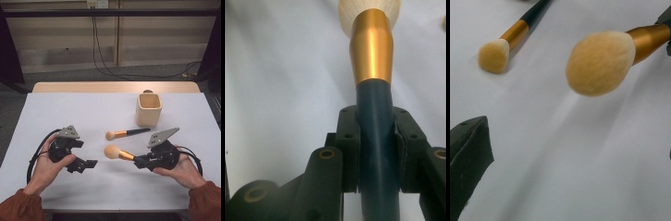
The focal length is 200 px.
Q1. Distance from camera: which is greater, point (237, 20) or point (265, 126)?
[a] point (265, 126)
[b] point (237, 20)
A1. b

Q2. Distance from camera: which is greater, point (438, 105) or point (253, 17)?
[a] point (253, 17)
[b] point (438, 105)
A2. a

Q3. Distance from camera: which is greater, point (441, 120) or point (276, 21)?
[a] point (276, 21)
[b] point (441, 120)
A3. a

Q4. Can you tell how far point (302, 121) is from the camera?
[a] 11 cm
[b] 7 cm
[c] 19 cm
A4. c

